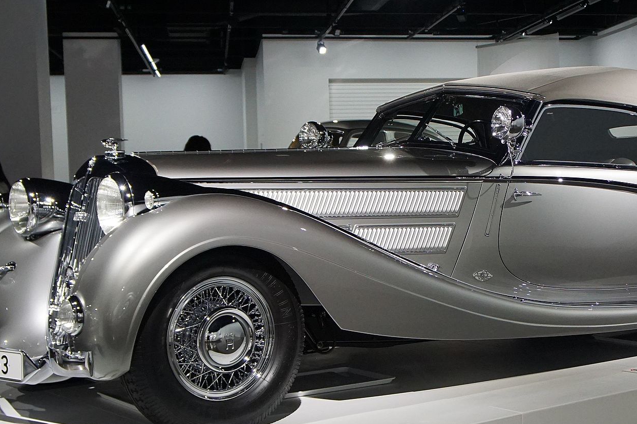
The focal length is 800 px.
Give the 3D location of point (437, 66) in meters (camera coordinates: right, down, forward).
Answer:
(2.06, -2.52, 13.79)

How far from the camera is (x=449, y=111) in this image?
4.04 metres

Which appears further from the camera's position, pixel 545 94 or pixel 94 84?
pixel 94 84

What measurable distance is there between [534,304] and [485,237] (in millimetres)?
373

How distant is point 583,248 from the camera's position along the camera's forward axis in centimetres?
359

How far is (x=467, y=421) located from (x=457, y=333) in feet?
1.44

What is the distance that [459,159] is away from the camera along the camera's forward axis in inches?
138

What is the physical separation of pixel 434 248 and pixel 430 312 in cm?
48

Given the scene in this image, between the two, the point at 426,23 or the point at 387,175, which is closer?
the point at 387,175

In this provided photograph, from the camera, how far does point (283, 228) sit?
273 cm

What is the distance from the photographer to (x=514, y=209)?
345 cm

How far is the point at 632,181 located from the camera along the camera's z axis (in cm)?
373

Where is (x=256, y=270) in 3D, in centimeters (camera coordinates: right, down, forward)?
(-21, 20, 275)

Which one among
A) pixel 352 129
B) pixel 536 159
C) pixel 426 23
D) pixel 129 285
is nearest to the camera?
pixel 129 285

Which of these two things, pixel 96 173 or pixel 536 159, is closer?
pixel 96 173

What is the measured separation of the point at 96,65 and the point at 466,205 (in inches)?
480

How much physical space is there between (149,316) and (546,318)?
1.63 m

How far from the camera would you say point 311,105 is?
43.2 feet

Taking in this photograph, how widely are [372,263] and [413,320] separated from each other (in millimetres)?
281

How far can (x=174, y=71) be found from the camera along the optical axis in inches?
764

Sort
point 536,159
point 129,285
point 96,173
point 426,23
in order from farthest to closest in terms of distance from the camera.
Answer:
point 426,23 → point 536,159 → point 96,173 → point 129,285

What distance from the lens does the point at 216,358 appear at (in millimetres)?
2674

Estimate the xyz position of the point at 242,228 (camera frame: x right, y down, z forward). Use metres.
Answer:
(-0.25, 0.05, 2.65)
